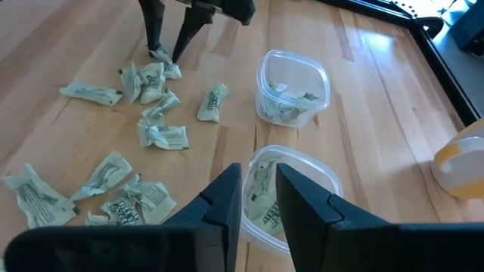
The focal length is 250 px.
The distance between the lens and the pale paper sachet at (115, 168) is 22 centimeters.
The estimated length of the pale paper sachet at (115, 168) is 5 centimeters.
